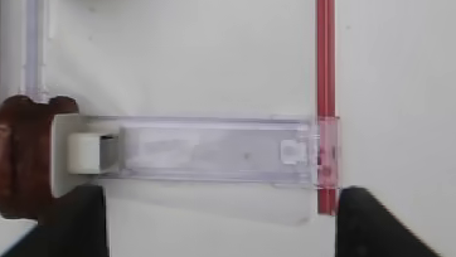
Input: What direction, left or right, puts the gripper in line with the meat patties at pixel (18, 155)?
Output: left
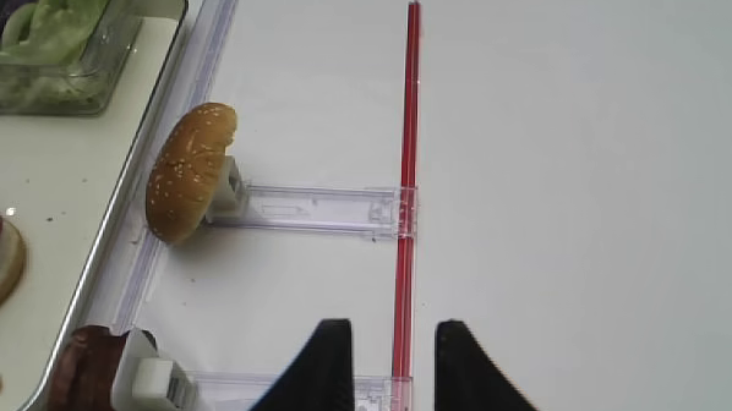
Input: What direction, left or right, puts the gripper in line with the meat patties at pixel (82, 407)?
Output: left
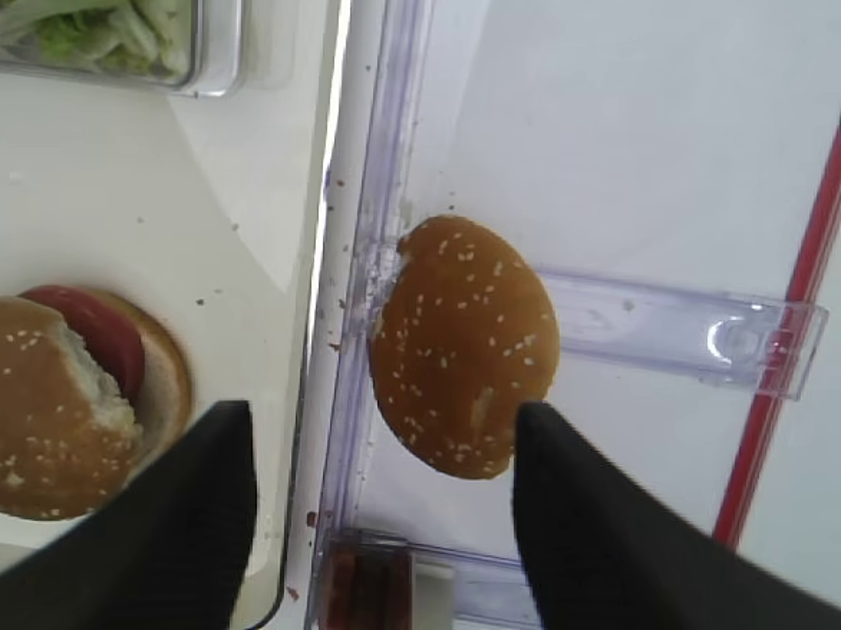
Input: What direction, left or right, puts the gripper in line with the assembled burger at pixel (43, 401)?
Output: left
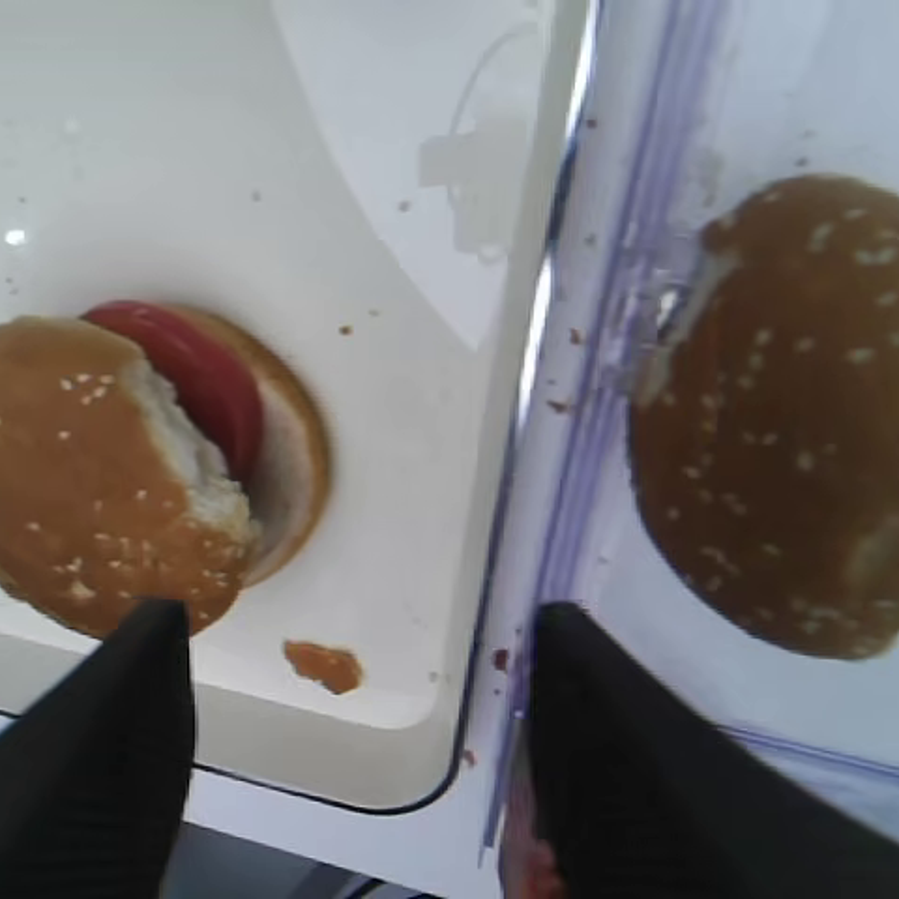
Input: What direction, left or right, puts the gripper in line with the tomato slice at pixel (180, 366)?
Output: left
